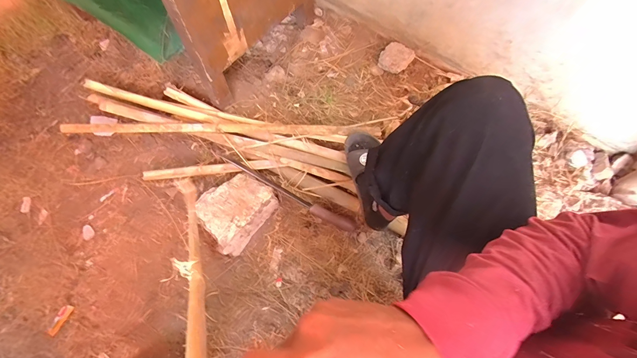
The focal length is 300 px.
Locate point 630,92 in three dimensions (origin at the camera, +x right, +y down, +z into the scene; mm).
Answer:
(864, -240, 837)

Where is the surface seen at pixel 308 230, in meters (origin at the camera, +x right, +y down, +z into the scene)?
(-0.028, 0.145, 0.849)

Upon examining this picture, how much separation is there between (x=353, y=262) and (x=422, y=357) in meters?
0.642

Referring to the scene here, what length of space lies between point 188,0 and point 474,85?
0.646m

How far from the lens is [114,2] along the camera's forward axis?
0.954 meters

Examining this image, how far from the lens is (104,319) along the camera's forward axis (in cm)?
80.0

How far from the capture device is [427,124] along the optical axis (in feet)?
1.448

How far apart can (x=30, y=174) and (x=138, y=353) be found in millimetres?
681

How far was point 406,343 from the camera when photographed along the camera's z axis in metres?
0.193

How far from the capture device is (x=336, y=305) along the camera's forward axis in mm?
218

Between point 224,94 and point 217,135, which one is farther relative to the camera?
point 224,94

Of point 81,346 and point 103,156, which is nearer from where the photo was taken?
point 81,346

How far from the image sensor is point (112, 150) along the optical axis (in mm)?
986

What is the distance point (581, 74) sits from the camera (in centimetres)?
82.9

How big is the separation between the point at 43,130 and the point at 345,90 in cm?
102.8

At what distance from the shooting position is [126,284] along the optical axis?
32.46 inches

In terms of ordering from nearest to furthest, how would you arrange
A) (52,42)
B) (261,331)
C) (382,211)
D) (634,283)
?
(634,283) < (382,211) < (261,331) < (52,42)

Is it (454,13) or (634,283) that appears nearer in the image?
(634,283)

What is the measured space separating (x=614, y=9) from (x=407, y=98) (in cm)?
49.4

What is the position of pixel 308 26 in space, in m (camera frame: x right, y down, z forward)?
(-0.039, -0.588, 1.169)

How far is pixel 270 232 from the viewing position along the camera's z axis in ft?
2.808

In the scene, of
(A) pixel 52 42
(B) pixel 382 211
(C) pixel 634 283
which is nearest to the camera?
(C) pixel 634 283

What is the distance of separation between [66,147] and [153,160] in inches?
12.23
